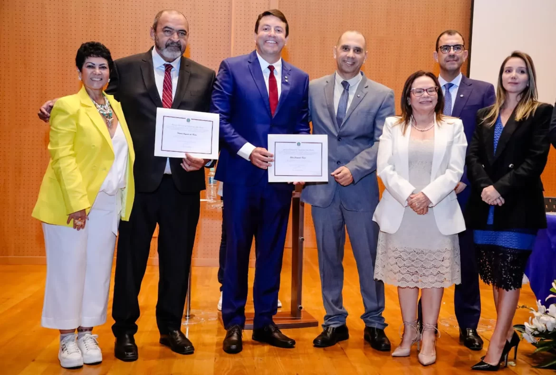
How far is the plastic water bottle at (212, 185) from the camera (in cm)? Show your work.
Edge pixels: (213, 167), (211, 203)
Real size parallel to the image plane ~ 31.3 cm
Apparent size = sqrt((213 - 211)**2 + (203 - 167)**2) = 36 px
Focal length ~ 530 px
Distance from the camera = focal length * real size / apparent size = 530 * 31.3 / 36 = 460.8 cm
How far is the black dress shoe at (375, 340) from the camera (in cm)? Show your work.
Edge pixels: (363, 338), (388, 338)
Real size parallel to the image plane ~ 15.8 cm
Apparent size = 388 - 363 = 25 px
Distance from the camera = focal length * real size / apparent size = 530 * 15.8 / 25 = 335.0 cm
